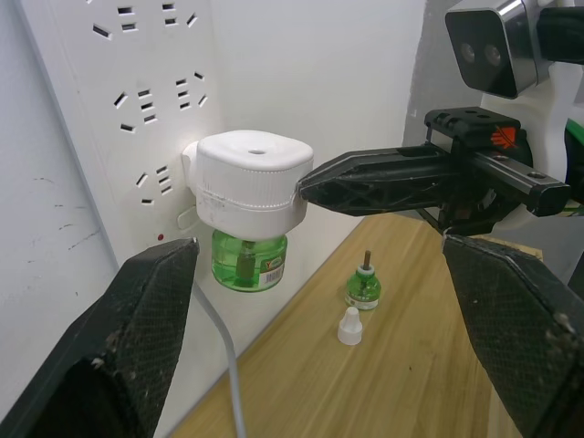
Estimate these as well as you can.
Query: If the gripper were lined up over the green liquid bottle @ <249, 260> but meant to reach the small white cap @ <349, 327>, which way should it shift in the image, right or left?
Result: Right.
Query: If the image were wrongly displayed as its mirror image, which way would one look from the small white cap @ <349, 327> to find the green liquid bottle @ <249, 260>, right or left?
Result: Right.
